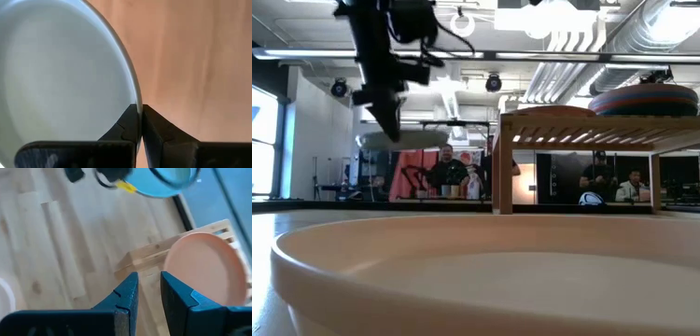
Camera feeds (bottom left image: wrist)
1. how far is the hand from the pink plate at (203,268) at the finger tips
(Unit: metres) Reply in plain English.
The pink plate at (203,268) sits 0.241 meters from the gripper's fingertips.
